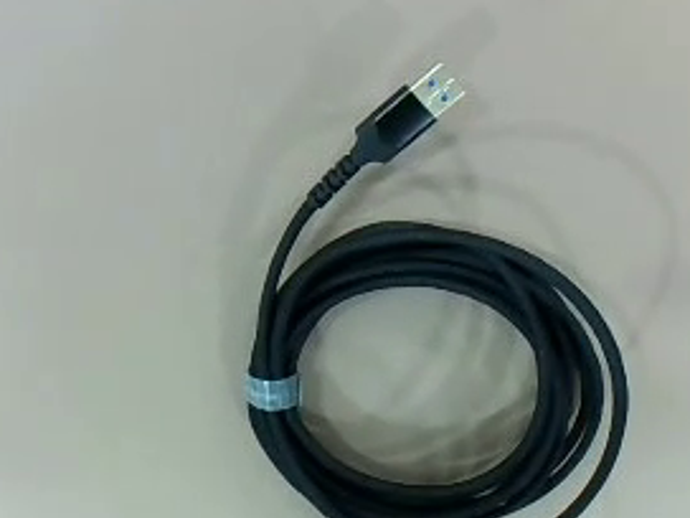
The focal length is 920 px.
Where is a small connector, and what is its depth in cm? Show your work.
Location: (412, 110)
Edges: (352, 159), (452, 77)
Apparent span = sqrt((452 - 352)^2 + (159 - 77)^2) = 129 px
Real span ≈ 3.9 cm
Depth = focal length * real span / apparent span = 920 * 3.9 / 129 = 27.8 cm
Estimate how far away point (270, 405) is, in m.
0.299
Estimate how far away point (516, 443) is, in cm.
33.7
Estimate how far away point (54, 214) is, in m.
0.291
